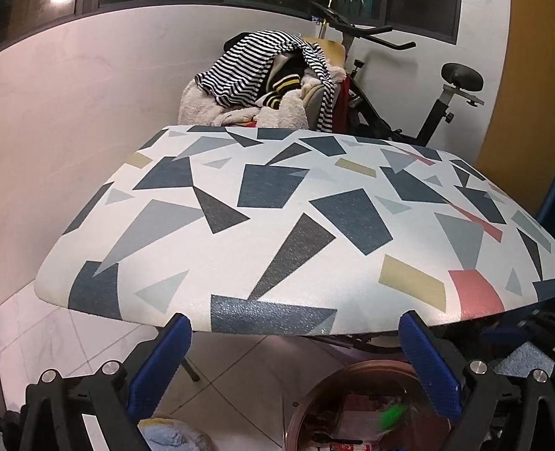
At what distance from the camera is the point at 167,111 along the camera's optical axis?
102.8 cm

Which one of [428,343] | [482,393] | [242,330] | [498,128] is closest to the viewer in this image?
[482,393]

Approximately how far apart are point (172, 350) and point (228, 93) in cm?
100.2

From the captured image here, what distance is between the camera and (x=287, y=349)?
2.254 ft

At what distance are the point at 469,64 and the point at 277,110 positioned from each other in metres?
1.08

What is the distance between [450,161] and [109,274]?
2.758 feet

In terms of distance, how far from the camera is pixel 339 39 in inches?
52.08

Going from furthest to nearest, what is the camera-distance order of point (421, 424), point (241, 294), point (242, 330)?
1. point (421, 424)
2. point (241, 294)
3. point (242, 330)

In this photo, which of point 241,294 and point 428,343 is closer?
point 428,343

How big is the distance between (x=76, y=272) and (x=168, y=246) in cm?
13.1

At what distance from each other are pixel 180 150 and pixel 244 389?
2.014 ft

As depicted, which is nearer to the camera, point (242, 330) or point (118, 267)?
point (242, 330)

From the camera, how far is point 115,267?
0.839 feet

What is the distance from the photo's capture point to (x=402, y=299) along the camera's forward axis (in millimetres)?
239

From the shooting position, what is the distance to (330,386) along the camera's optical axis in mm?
311

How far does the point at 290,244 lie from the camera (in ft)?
0.99

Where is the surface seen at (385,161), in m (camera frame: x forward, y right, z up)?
(0.540, 0.244, 0.148)

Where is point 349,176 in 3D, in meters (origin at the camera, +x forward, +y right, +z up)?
(0.458, 0.131, 0.092)

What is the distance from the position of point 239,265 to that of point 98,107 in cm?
100.4

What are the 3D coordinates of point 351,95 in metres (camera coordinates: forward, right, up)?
(1.191, 0.374, 0.686)

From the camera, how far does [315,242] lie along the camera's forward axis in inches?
12.05

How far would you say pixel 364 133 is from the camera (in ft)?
4.08

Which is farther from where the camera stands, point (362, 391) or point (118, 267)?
point (362, 391)
